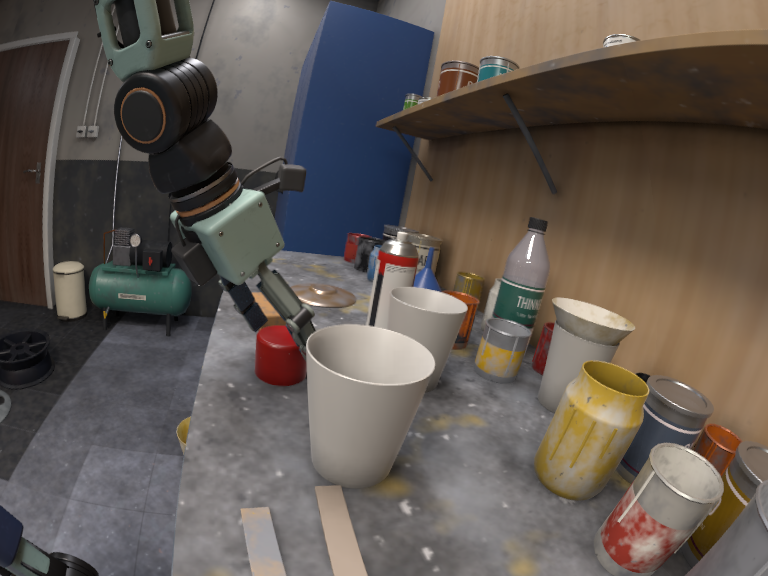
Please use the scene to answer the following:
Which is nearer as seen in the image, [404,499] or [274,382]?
[404,499]

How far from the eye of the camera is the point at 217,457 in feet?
0.826

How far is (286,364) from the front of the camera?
1.241 ft

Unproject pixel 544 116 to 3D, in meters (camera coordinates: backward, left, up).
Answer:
(-0.589, -0.321, 0.343)

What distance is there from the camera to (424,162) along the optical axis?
1.190 m

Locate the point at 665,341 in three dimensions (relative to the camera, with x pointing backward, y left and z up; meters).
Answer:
(-0.396, -0.417, -0.079)

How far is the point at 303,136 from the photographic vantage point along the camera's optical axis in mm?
1162

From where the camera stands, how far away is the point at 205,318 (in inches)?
92.49

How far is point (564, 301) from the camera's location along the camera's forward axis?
1.510 feet

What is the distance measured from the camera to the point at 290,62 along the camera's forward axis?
202.5cm

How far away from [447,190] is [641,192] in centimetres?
64.6

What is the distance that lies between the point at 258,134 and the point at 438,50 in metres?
1.473

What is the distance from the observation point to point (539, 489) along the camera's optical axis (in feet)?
0.899

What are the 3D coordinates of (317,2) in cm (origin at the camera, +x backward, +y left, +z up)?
(-191.6, 48.4, 208.0)

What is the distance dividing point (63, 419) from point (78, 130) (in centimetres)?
190.3

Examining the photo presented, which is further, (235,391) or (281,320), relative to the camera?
(281,320)

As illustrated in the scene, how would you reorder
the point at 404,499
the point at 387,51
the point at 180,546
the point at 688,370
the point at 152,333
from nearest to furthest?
the point at 180,546 < the point at 404,499 < the point at 688,370 < the point at 387,51 < the point at 152,333

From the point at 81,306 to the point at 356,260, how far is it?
2185 mm

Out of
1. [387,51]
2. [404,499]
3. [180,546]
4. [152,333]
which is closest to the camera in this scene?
[180,546]

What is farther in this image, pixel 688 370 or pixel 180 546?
pixel 688 370

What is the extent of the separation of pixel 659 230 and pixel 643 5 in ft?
1.442

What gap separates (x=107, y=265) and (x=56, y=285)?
0.479 meters

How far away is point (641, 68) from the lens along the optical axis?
277 mm
